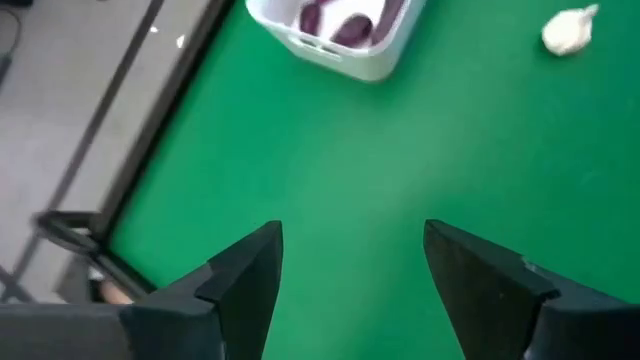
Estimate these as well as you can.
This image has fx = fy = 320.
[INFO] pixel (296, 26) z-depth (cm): 34.7
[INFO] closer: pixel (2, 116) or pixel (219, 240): pixel (219, 240)
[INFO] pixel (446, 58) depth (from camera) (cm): 31.8
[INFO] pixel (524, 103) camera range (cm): 29.6
